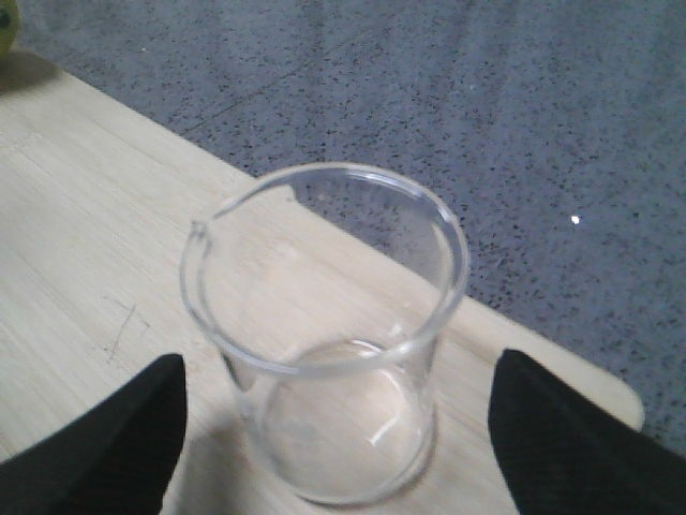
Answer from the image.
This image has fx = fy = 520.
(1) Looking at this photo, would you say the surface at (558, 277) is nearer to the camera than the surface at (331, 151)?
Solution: yes
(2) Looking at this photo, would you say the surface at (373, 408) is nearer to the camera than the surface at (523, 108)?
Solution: yes
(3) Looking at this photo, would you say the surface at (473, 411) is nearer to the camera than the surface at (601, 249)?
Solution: yes
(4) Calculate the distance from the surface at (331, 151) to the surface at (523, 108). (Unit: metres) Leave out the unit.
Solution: 0.103
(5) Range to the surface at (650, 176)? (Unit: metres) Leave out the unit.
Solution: 0.228
